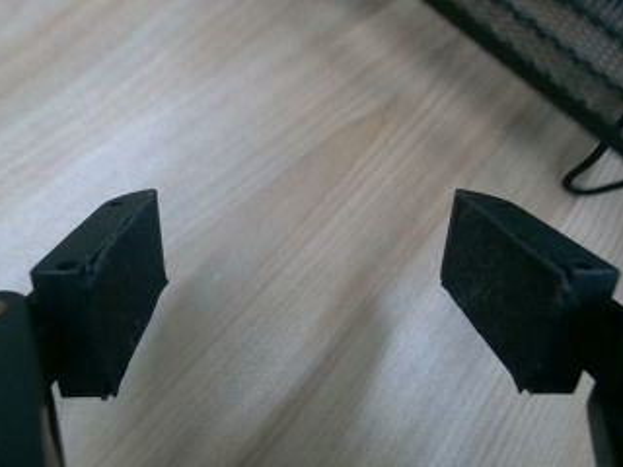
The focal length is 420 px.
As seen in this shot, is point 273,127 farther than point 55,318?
Yes

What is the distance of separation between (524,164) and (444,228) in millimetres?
45

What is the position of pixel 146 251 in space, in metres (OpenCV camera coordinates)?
(-0.036, 0.004, 0.089)

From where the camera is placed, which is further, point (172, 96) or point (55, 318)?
point (172, 96)

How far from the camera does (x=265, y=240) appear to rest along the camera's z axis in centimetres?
12.3

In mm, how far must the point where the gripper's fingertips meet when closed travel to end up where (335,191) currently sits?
31

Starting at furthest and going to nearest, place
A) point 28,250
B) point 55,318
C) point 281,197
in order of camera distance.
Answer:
point 281,197 → point 28,250 → point 55,318

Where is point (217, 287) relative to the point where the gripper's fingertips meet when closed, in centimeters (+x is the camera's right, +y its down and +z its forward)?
(-2.3, 1.9, 0.7)

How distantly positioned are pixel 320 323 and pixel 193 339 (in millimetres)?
34

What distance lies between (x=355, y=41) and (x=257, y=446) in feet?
0.471

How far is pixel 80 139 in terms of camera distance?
12.2cm

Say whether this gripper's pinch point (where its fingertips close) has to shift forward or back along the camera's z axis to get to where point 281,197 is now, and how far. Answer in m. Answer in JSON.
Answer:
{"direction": "forward", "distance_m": 0.022}

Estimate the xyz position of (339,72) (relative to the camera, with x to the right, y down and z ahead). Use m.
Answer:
(0.010, -0.059, 0.156)

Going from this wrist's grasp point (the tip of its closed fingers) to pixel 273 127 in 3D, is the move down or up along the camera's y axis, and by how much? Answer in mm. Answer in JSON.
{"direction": "up", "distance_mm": 31}

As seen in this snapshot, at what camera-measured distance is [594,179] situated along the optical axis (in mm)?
162

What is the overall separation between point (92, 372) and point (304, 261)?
0.066 metres

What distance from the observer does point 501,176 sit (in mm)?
153

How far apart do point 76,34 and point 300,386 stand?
13.5cm

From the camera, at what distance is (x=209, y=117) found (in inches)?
5.34

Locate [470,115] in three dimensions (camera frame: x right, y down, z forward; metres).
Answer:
(0.059, -0.044, 0.162)

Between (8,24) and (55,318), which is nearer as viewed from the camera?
(55,318)

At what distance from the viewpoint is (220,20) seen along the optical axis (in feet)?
0.504

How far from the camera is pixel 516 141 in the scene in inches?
6.38

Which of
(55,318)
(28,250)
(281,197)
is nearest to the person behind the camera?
(55,318)

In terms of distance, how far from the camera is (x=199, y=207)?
0.123 m

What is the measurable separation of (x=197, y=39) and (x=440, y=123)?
0.092 meters

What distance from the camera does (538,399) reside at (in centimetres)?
12.4
